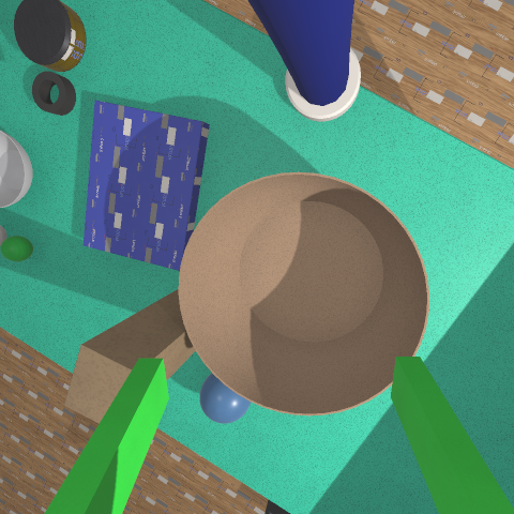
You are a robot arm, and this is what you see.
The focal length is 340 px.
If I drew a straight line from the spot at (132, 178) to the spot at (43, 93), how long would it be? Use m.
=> 0.181
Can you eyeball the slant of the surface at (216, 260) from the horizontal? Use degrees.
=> 74
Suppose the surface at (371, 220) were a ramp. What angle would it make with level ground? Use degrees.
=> 71
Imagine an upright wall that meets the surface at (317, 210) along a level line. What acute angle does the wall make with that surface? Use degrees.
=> 90
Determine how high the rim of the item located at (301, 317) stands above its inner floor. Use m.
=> 0.123
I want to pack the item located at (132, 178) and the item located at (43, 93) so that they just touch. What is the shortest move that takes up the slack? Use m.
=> 0.049
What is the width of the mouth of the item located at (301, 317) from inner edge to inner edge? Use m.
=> 0.254
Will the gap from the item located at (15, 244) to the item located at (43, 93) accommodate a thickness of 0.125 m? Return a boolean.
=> True
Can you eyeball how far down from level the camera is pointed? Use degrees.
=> 72
